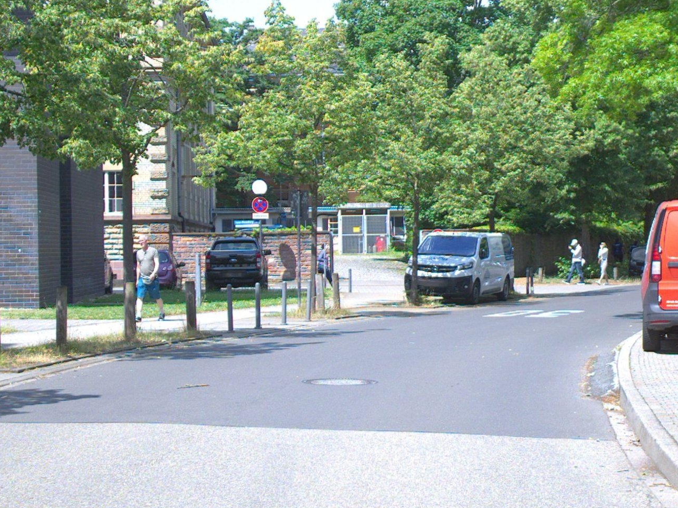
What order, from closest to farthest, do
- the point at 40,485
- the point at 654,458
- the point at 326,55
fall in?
the point at 40,485, the point at 654,458, the point at 326,55

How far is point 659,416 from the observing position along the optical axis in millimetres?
13775

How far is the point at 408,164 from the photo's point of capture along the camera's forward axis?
4330cm

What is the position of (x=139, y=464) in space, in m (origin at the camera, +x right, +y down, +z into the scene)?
(-1.33, 1.40, 12.01)

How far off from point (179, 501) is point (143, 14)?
41.0 ft

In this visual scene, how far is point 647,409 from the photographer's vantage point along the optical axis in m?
14.4

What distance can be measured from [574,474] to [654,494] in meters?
0.91

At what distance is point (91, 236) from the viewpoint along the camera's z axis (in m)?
47.4

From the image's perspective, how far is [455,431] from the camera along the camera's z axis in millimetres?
13960

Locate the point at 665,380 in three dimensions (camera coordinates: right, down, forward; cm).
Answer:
(307, 119, 1692)

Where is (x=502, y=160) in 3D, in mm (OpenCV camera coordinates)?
(4731, -2687, 52038)

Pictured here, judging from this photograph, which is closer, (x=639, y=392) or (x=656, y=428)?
(x=656, y=428)

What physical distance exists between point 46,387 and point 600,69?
58.0 ft

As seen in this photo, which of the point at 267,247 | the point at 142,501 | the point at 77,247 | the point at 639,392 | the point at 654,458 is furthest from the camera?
the point at 267,247

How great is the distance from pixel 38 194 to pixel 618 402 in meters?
26.5

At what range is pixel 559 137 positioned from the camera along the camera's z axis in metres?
51.0

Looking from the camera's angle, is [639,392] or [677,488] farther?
[639,392]

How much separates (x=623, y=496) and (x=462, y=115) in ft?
115

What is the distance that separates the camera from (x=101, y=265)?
4957 cm

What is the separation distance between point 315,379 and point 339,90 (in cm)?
1834

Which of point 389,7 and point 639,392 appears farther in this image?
point 389,7

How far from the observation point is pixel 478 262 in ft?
154

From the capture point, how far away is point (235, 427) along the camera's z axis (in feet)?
47.8
